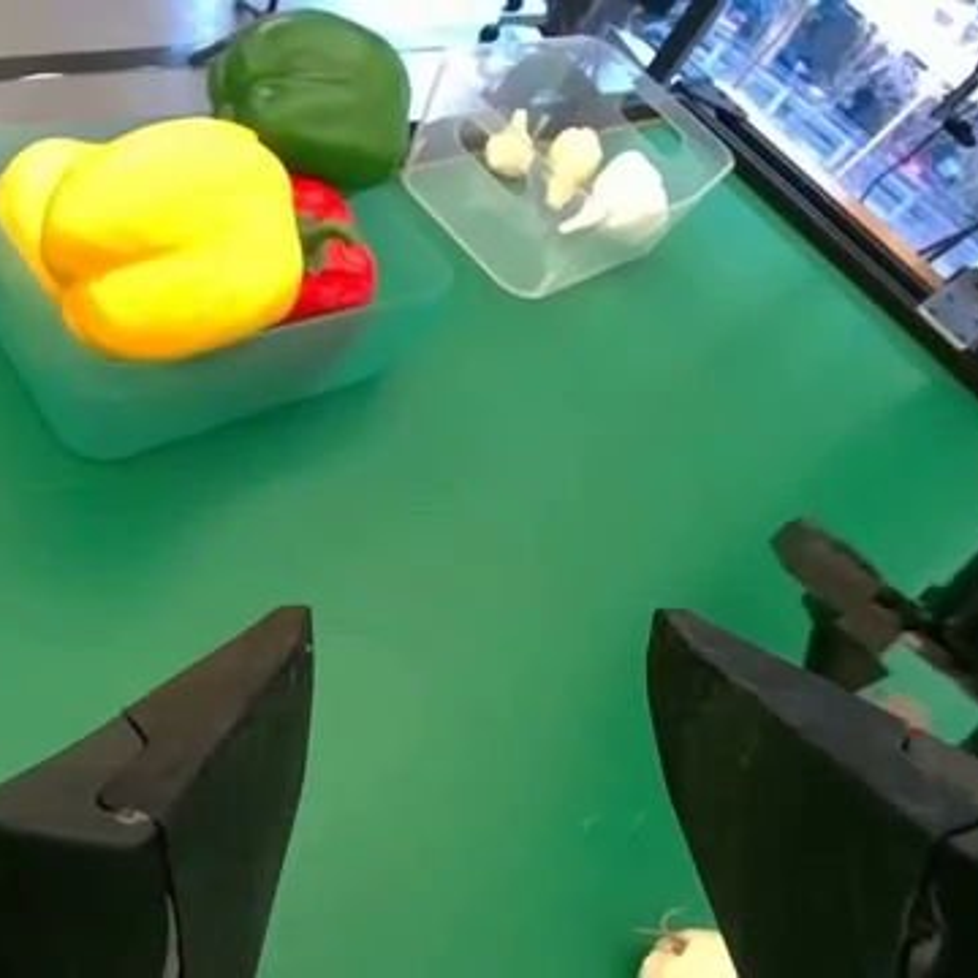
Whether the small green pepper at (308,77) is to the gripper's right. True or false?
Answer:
false
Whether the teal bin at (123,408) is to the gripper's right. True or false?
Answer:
false
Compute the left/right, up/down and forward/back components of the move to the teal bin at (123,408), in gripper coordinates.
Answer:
The fingertips will meet the teal bin at (123,408) after a gripper-frame move of 4.1 in left, 1.0 in down and 8.7 in forward.
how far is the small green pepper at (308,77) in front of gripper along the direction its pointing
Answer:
Around 11.8 in to go.
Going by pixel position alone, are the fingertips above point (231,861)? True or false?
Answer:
True.
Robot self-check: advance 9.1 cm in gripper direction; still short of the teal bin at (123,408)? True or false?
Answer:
true
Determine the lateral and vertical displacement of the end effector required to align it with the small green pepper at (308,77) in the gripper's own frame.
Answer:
Move the gripper 1.5 in left and 3.7 in up.
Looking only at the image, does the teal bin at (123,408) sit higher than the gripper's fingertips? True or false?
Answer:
True.
